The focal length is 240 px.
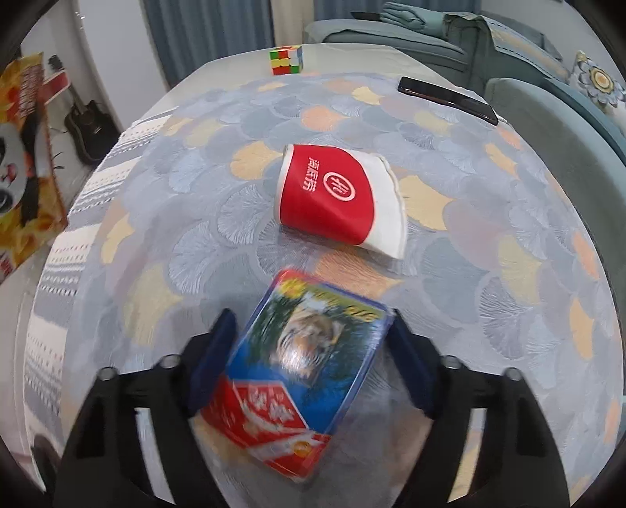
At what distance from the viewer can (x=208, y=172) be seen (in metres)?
0.196

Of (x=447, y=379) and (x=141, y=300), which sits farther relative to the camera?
(x=141, y=300)

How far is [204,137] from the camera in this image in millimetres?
231

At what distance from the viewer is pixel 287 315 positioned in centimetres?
10.6

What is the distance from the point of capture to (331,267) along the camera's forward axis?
0.464 feet

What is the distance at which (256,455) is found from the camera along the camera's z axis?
72 millimetres

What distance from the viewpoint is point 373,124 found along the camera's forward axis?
0.226m

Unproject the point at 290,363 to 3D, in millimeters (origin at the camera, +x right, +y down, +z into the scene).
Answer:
(-10, 46, 93)

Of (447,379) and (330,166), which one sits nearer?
(447,379)

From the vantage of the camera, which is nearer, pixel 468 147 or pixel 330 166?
pixel 330 166

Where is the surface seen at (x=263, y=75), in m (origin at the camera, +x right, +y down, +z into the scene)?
(-0.099, -0.361, 0.381)

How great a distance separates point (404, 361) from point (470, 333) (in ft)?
0.194

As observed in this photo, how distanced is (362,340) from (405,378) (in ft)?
0.084

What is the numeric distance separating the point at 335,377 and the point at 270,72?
1.727 feet

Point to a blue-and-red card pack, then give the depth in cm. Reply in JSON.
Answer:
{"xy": [297, 371], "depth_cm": 9.2}

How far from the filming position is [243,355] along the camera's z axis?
9.5 centimetres

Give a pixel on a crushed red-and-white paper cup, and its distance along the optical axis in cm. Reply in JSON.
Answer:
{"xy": [336, 195], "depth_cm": 12.4}

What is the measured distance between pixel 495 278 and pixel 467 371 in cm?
9.7

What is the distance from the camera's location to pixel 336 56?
458 mm
